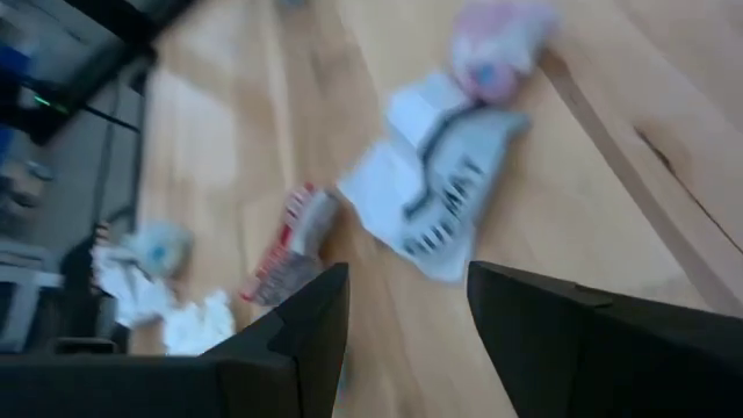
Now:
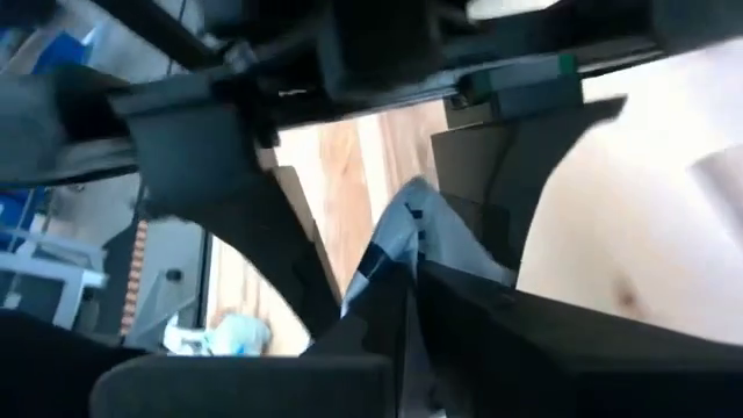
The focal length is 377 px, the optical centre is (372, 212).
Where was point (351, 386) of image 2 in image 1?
on the gripper
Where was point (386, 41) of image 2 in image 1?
out of view
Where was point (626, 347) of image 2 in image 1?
on the gripper
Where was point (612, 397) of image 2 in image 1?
on the gripper
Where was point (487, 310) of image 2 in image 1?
on the gripper
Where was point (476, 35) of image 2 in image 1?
out of view
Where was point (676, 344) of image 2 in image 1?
on the gripper
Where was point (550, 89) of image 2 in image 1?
out of view
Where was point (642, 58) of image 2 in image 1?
out of view
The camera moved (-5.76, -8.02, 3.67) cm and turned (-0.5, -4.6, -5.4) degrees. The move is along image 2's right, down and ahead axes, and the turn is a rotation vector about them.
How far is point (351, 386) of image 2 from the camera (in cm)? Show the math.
In image 1: it moves with the camera, so can't triangulate
Depth ≈ 3.5 cm
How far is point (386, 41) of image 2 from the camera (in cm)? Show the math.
In image 1: out of view, so can't triangulate
Depth ≈ 6.9 cm
